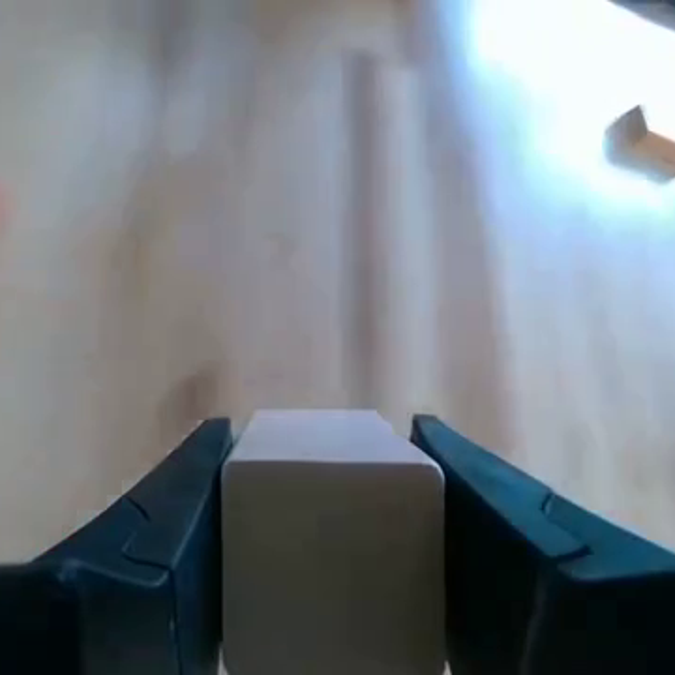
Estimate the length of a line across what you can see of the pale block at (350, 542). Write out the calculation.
Physical size ≈ 2.9 cm
Endpoints: (224, 542), (443, 542)
Apparent size = 443 - 224 = 219 px
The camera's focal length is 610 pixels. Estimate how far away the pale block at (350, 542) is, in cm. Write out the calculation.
Depth = focal length * physical size / apparent size = 610 * 2.9 / 219 = 8.1 cm
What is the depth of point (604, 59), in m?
0.442
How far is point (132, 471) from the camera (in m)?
0.202
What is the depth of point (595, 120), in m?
0.405
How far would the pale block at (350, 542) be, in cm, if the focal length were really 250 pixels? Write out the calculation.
Depth = focal length * physical size / apparent size = 250 * 2.9 / 219 = 3.3 cm
